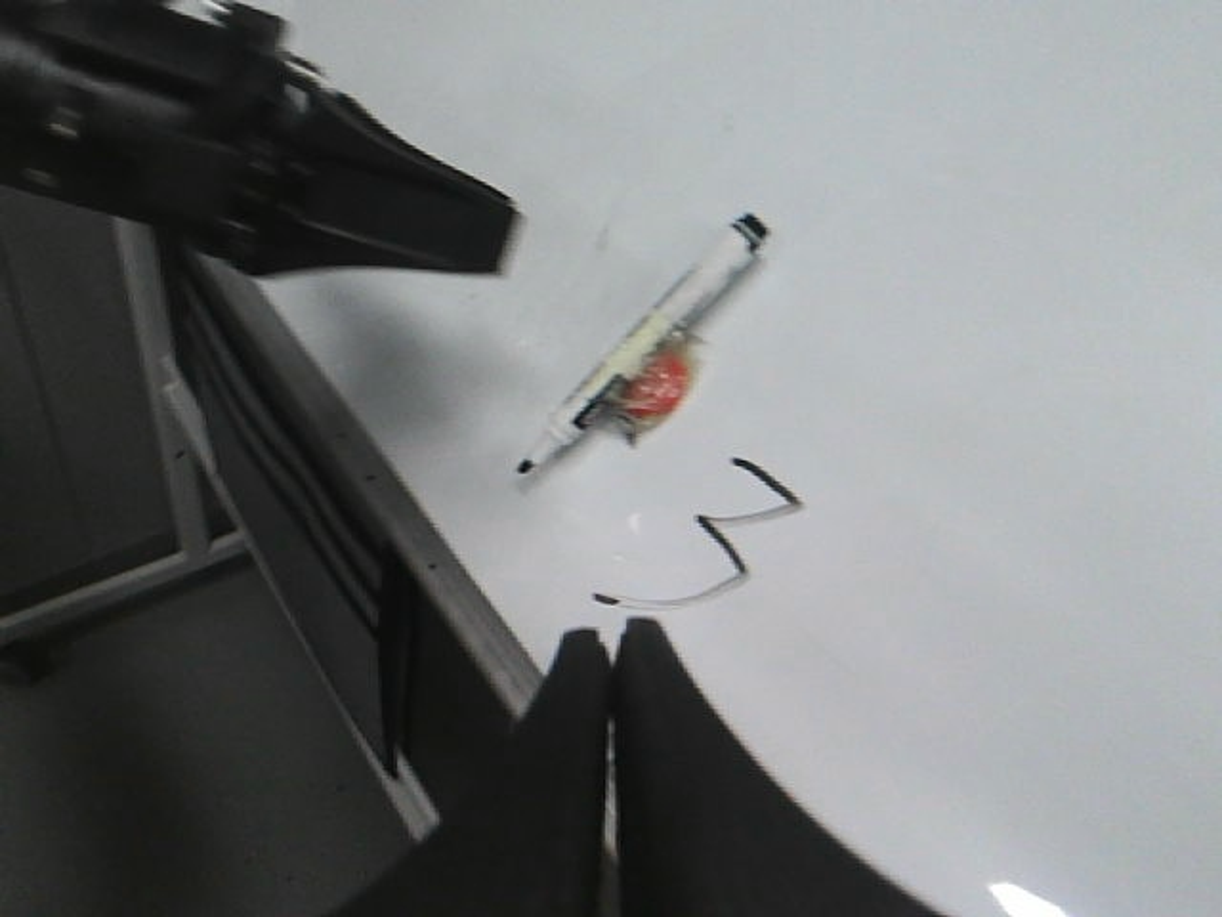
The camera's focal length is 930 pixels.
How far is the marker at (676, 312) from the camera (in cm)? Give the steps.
True size ≈ 14.0 cm
Endpoints: (524, 472), (761, 224)
Apparent size = √((761 − 524)² + (472 − 224)²) = 343 px
Distance = focal length × true size / apparent size = 930 × 14.0 / 343 = 38.0 cm
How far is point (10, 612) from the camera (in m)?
1.287
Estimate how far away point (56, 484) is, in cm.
120.6
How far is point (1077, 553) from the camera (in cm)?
29.9
